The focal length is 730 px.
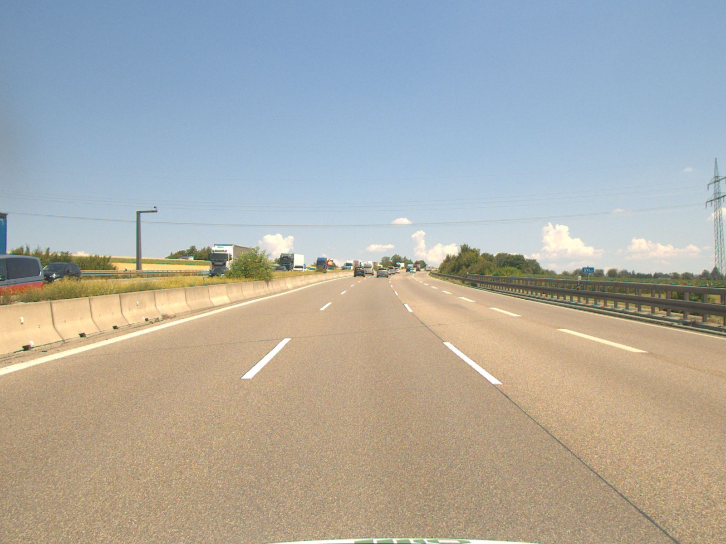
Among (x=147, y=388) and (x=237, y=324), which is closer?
(x=147, y=388)

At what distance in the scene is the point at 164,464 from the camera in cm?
573

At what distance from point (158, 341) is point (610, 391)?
9568 mm

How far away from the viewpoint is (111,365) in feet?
37.5

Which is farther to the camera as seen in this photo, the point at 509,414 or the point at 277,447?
the point at 509,414

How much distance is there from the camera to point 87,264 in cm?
7533

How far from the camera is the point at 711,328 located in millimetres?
20077

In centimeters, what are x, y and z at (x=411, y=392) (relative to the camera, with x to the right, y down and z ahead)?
(62, 146, 929)

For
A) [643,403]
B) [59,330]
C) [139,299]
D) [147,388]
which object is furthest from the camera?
[139,299]

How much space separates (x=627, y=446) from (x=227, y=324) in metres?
15.1

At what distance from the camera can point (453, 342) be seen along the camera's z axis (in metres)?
16.3

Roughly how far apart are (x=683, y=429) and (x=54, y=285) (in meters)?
18.3

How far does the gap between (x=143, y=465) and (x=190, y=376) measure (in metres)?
4.93

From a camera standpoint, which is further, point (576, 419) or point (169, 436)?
point (576, 419)

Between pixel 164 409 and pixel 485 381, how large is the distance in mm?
4561

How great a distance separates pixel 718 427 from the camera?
7.42 m

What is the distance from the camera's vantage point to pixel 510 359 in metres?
13.0

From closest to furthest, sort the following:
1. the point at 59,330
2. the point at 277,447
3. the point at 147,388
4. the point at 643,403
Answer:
the point at 277,447 < the point at 643,403 < the point at 147,388 < the point at 59,330

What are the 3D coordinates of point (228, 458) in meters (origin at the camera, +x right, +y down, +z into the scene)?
(-1.09, 1.44, 5.94)

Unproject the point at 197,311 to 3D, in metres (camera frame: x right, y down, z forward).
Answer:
(-5.68, 1.30, 25.21)

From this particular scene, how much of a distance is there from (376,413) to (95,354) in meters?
7.05

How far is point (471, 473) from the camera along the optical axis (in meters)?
5.64

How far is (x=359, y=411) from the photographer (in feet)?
26.3
